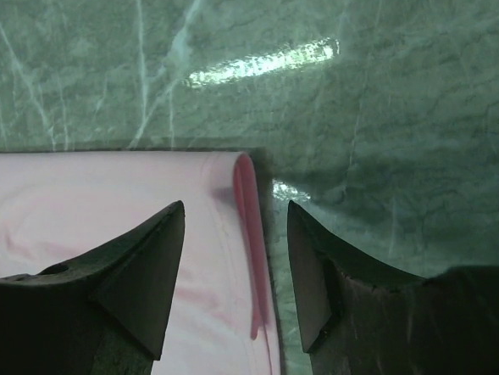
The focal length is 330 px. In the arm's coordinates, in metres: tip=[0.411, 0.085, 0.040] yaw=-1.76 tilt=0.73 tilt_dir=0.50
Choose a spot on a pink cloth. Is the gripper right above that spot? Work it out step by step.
Pink cloth: at (42, 209)
Where the gripper would land: (257, 194)
Offset right in the picture ≈ -0.211 m
Offset up in the picture ≈ -0.059 m
Picture right, in the arm's axes = (cos(yaw), sin(yaw)) = (cos(-1.76), sin(-1.76)) = (-0.188, -0.982)
Picture up, in the arm's axes = (-sin(yaw), cos(yaw)) = (0.982, -0.188)
Move = offset right · picture right + offset up · picture up = -0.211 · (-0.188, -0.982) + (-0.059) · (0.982, -0.188) = (-0.018, 0.218) m
New position = tip + move = (0.411, 0.085) + (-0.018, 0.218) = (0.393, 0.303) m
Length of the move = √((-0.018)² + 0.218²) = 0.219 m
Lined up (within 0.02 m)? 0.219 ≥ 0.02, so no
